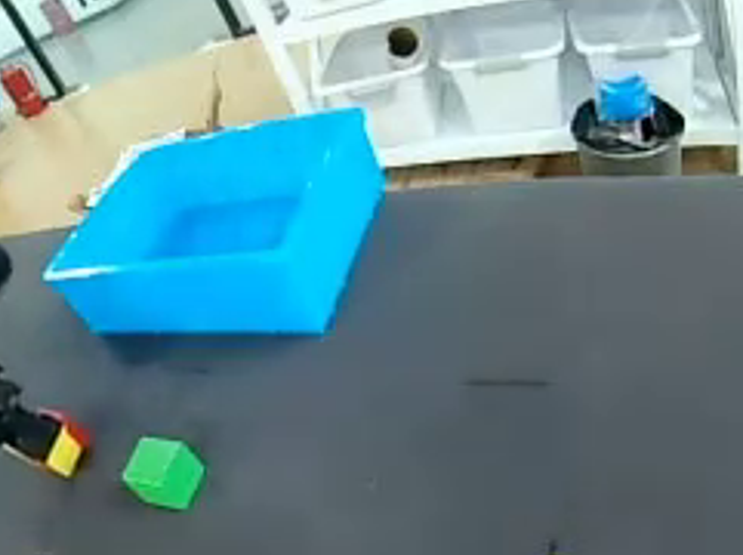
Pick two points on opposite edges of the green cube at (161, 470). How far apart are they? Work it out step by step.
Physical size: about 4.4 cm
Edge pixels: (131, 458), (202, 488)
Apparent size = sqrt((202 - 131)^2 + (488 - 458)^2) = 77 px
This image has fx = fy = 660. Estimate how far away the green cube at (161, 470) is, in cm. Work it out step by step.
Distance = focal length * physical size / apparent size = 660 * 4.4 / 77 = 37.7 cm
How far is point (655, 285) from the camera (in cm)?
34.2
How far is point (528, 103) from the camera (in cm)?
141.5
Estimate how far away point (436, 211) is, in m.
0.463
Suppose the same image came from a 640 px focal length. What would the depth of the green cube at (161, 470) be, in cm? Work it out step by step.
Distance = focal length * physical size / apparent size = 640 * 4.4 / 77 = 36.6 cm
